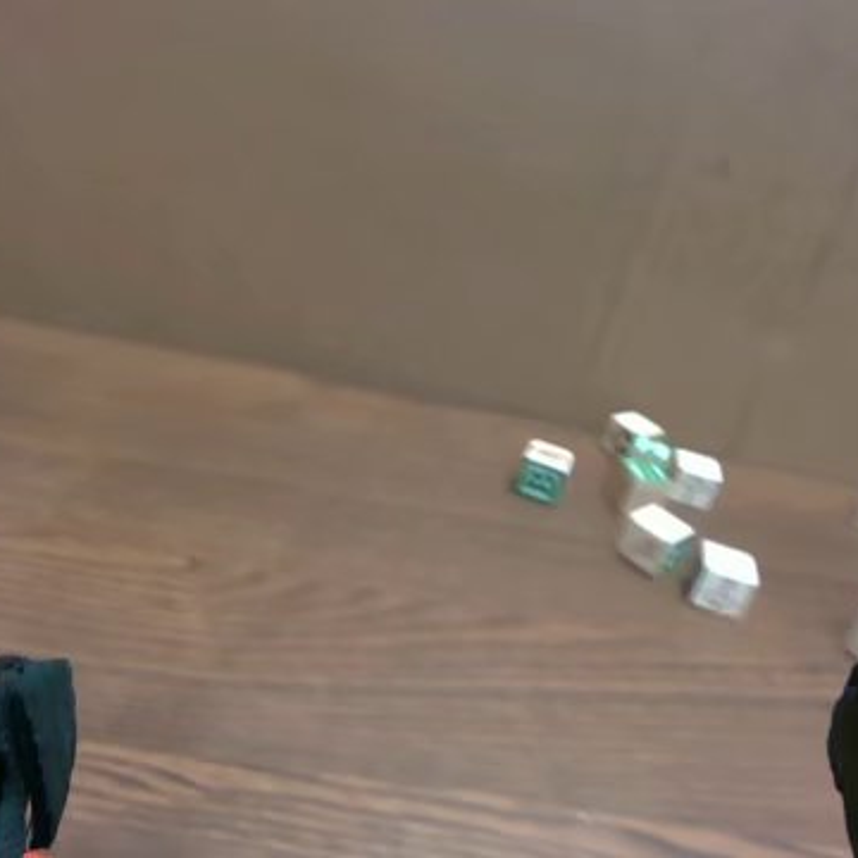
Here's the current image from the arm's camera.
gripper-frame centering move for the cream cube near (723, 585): Right: 0.174 m and down: 0.209 m.
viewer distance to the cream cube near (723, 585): 0.454 m.
